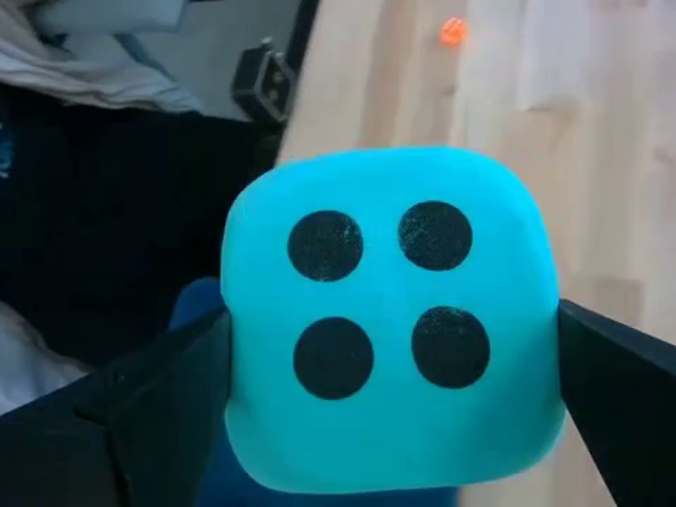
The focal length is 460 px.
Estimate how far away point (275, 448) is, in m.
0.097
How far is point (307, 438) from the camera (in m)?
0.097
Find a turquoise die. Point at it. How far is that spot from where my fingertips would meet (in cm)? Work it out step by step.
Where the fingertips would meet: at (402, 329), depth ≈ 10.9 cm
Turquoise die: at (389, 317), depth ≈ 10.0 cm
Ahead = object depth - fingertip depth = 10.0 - 10.9 = -0.9 cm
Right of the fingertips ≈ -0.4 cm
Down from the fingertips ≈ -0.4 cm
Distance = √(ahead² + right² + down²) = √((-0.9)² + (-0.4)² + (-0.4)²) = 1.1 cm
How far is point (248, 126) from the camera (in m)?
0.406
